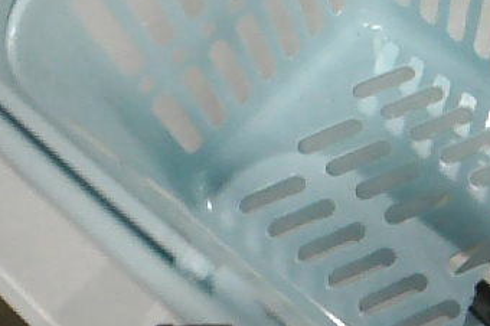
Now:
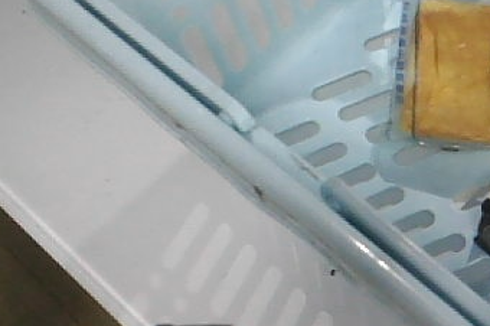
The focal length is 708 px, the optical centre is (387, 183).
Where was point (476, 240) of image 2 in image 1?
[471, 309]
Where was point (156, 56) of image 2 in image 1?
[106, 199]
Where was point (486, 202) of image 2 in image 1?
[481, 283]
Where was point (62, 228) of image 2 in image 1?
[38, 294]
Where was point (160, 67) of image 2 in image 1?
[112, 207]
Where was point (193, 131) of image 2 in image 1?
[147, 292]
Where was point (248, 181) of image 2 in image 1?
out of view
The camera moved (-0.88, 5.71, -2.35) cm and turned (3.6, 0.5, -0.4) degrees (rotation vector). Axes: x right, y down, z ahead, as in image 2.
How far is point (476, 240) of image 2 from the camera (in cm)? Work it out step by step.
In image 1: (471, 309)
Lens distortion: small
With the camera's turn undone = (471, 309) rotated by (-3.6, -0.5, 0.4) degrees = (465, 356)
Parallax in y = 356 - 240 = 116 px
Pixels from centre = 356 - 183 = 173 px
Depth = (focal length * move down - pixels from centre * move ahead) / parallax = (708 * 5.71 - 173 * (-2.35)) / 116 = (4042.68 - (-406.55)) / 116 = 4449.23 / 116 = 38.4 cm
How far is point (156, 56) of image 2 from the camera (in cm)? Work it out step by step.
In image 1: (106, 199)
Lens distortion: small
With the camera's turn undone = (106, 199) rotated by (-3.6, -0.5, 0.4) degrees = (98, 242)
Parallax in y = 242 - 56 = 186 px
Pixels from centre = 242 - 183 = 59 px
Depth = (focal length * move down - pixels from centre * move ahead) / parallax = (708 * 5.71 - 59 * (-2.35)) / 186 = (4042.68 - (-138.65)) / 186 = 4181.33 / 186 = 22.5 cm
